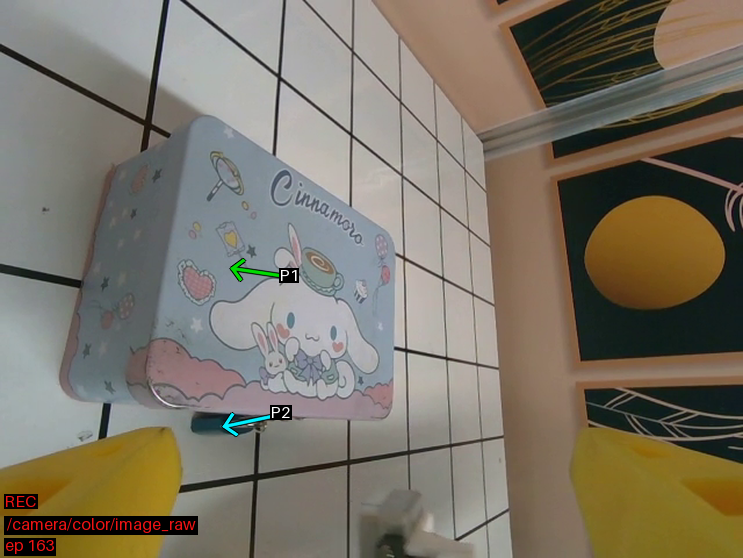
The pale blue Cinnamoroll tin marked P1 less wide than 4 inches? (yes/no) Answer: No
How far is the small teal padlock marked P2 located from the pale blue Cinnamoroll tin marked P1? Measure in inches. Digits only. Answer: 3.7
